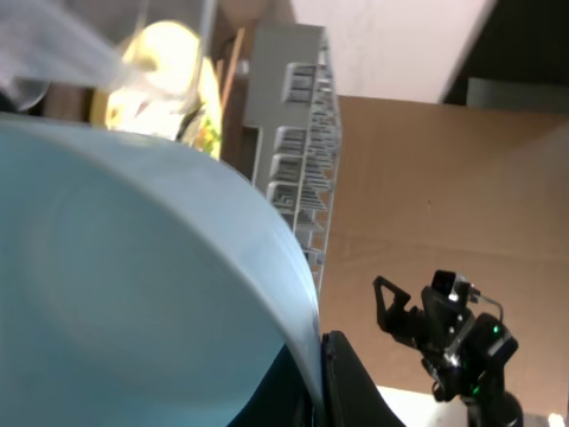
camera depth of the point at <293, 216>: 20.5 in.
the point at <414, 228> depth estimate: 42.0 in.
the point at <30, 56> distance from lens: 6.3 in.
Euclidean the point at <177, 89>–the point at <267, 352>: 4.9 in.
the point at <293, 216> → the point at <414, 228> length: 25.7 in.
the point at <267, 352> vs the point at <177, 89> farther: The point at <177, 89>.
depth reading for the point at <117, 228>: 5.0 in.
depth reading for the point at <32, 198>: 4.6 in.
